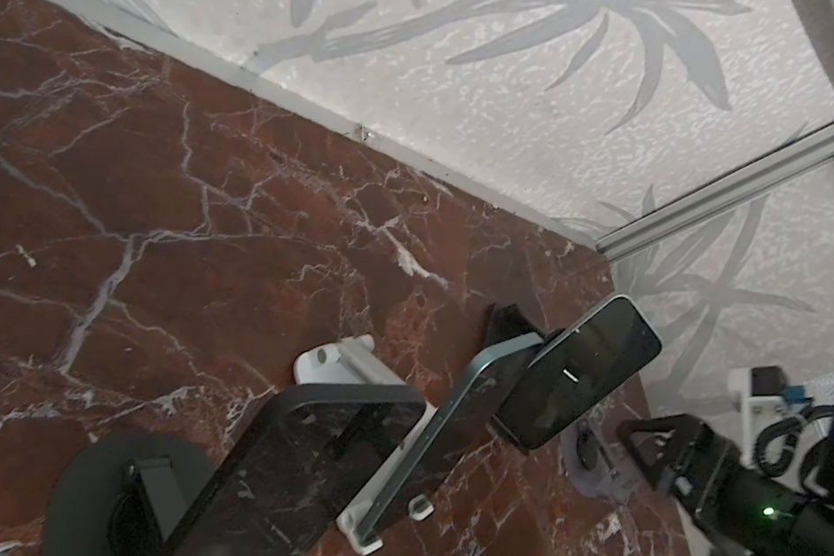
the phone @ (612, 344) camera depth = 0.49 meters.
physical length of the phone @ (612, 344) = 0.15 meters.
